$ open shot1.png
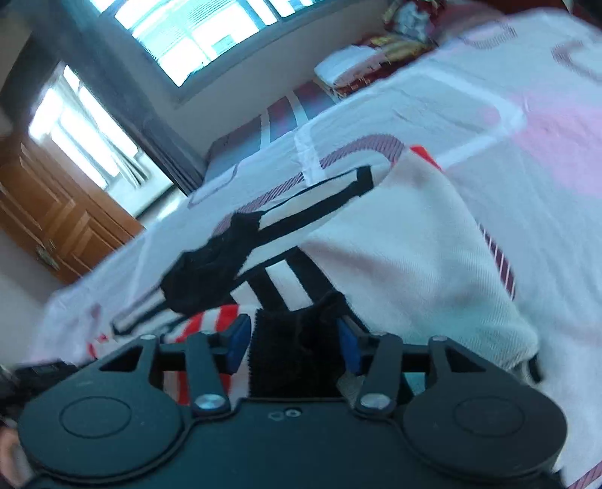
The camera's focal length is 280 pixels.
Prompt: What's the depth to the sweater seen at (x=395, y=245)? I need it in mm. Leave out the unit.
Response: 182

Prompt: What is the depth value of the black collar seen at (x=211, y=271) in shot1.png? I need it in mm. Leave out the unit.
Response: 297

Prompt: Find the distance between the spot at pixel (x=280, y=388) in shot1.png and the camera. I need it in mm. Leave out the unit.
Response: 134

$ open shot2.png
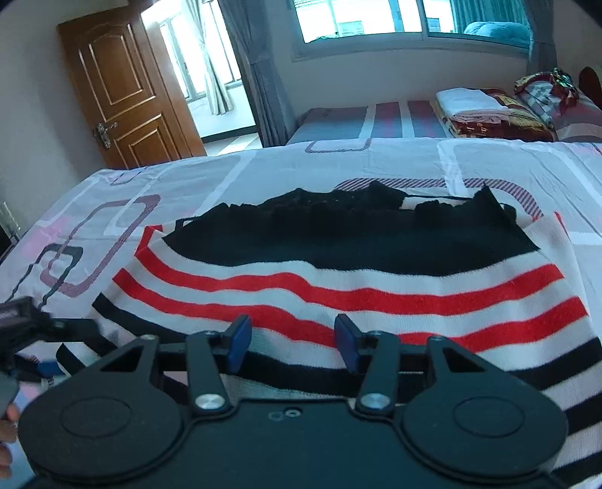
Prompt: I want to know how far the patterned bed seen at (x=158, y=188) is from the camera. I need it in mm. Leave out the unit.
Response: 506

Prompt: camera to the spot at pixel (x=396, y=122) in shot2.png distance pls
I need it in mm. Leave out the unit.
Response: 1272

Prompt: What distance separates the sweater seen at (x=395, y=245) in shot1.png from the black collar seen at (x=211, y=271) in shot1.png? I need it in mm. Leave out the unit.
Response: 199

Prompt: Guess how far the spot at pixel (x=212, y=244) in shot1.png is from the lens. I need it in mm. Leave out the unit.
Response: 333

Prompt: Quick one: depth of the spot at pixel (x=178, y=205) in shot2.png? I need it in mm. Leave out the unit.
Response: 424

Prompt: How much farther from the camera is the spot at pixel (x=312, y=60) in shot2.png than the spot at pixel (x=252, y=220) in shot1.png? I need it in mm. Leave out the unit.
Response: 1167

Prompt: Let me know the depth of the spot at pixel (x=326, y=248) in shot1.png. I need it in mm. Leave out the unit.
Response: 216

